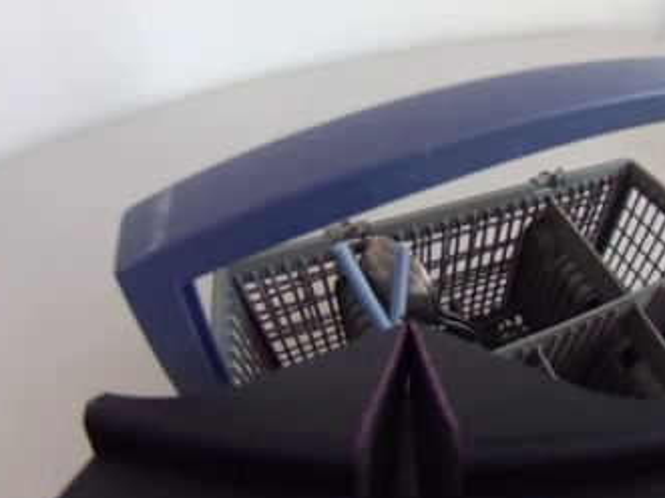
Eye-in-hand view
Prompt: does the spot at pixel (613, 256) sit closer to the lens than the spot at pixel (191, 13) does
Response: yes

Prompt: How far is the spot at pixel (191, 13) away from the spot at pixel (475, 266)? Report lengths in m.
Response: Just about 0.466 m.

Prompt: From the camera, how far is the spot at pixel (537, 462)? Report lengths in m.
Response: I'd say 0.036 m.

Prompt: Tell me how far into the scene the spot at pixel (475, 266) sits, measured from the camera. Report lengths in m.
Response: Around 0.225 m.

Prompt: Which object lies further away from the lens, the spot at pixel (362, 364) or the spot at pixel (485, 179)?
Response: The spot at pixel (485, 179) is further away.

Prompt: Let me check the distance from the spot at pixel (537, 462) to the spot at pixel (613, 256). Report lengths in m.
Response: Straight line: 0.244 m.

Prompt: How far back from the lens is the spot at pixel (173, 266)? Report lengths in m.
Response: About 0.071 m from the camera.

